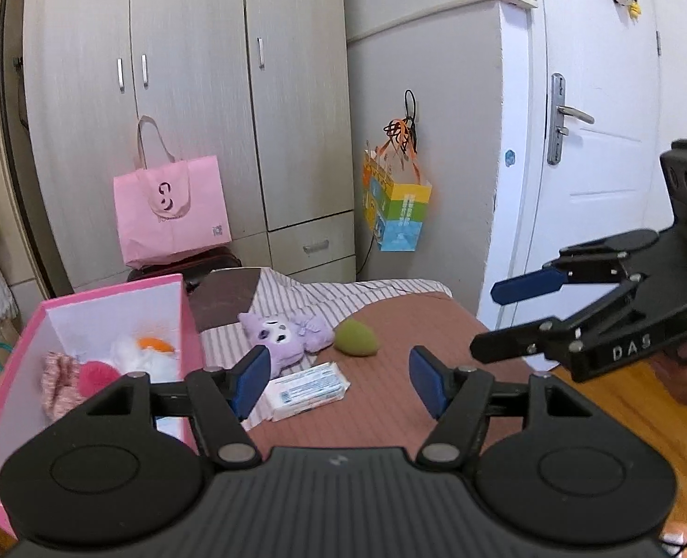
**Question:** Can you tell how far pixel (366, 185) is from the camera?
**Answer:** 1.005 m

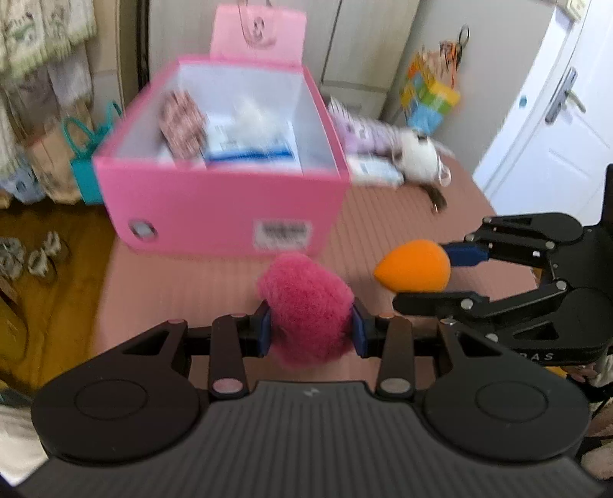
**Question:** Can you tell how far pixel (409, 115) is from the camera?
**Answer:** 0.877 m

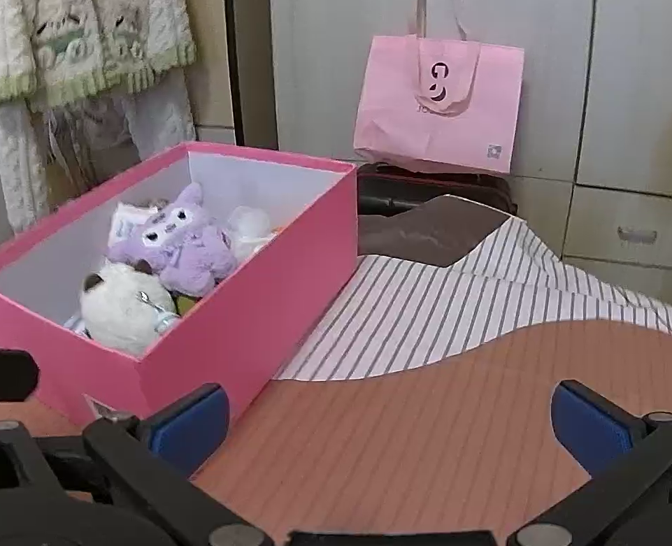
**Question:** Can you tell how far pixel (545, 224) is from the camera?
**Answer:** 1.125 m

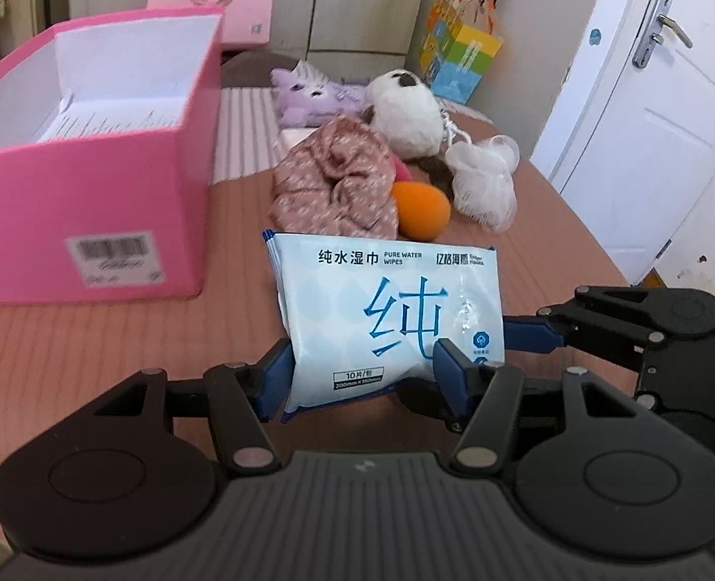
**Question:** Can you tell how far pixel (596, 77) is from the camera?
**Answer:** 0.561 m

